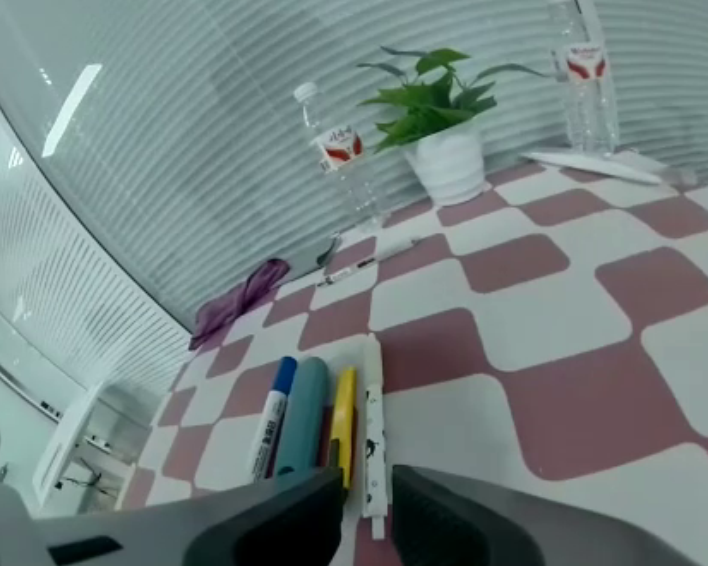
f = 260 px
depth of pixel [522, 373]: 12.4 cm
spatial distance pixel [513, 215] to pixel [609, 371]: 20.7 cm
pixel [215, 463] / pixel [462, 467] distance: 21.5 cm
